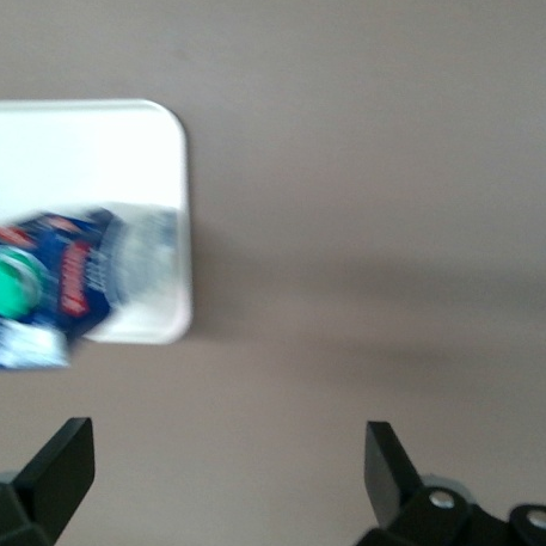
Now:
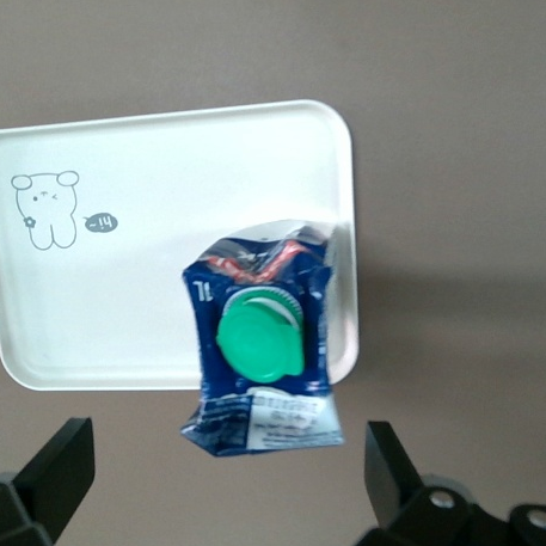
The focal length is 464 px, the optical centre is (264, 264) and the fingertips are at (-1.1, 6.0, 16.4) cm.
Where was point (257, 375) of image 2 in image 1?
[1, 312]
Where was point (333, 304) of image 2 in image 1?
[157, 275]
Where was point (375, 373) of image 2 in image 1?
[211, 338]
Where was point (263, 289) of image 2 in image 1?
[16, 253]
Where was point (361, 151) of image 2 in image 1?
[198, 147]
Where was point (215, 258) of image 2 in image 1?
out of view
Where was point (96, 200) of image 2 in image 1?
out of view
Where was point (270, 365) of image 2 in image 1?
[4, 305]
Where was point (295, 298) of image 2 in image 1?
[41, 261]
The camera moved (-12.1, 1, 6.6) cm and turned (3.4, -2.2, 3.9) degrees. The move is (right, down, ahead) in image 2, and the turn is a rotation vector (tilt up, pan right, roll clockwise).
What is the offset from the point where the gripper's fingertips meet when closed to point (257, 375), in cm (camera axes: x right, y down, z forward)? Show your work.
In image 1: (1, 312)
Lens distortion: small
Corrected for the turn = (1, 312) rotated by (-3.4, 2.2, -3.9) degrees = (27, 356)
Parallax in x = 27 - 257 = -230 px
Pixels from centre = 27 - 264 = -237 px
Depth = (focal length · move right - pixels from centre · move ahead) / parallax = (464 · (-12.1) - (-237) · 6.6) / (-230) = (-5614.4 - (-1564.2)) / (-230) = -4050.2 / (-230) = 17.6 cm
Right of the camera = (x - centre x) · depth / focal length = (257 - 264) · 17.6 / 464 = -0.3 cm
Down from the camera = (y - centre y) · depth / focal length = (375 - 264) · 17.6 / 464 = 4.2 cm
Offset = (right, down, depth) - fingertips = (-0.3, 4.2, 17.6) - (-1.1, 6.0, 16.4) = (0.8, -1.8, 1.2) cm
Between the fingers? maybe
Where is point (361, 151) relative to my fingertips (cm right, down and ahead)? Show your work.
In image 1: (198, 147)
Lens distortion: small
Corrected for the turn = (198, 147) rotated by (-3.4, 2.2, -3.9) degrees = (210, 180)
Parallax in x = 210 - 361 = -151 px
Pixels from centre = 210 - 264 = -54 px
Depth = (focal length · move right - pixels from centre · move ahead) / parallax = (464 · (-12.1) - (-54) · 6.6) / (-151) = (-5614.4 - (-356.4)) / (-151) = -5258 / (-151) = 34.8 cm
Right of the camera = (x - centre x) · depth / focal length = (361 - 264) · 34.8 / 464 = 7.3 cm
Down from the camera = (y - centre y) · depth / focal length = (151 - 264) · 34.8 / 464 = -8.5 cm
Offset = (right, down, depth) - fingertips = (7.3, -8.5, 34.8) - (-1.1, 6.0, 16.4) = (8.4, -14.5, 18.4) cm
Between the fingers? no
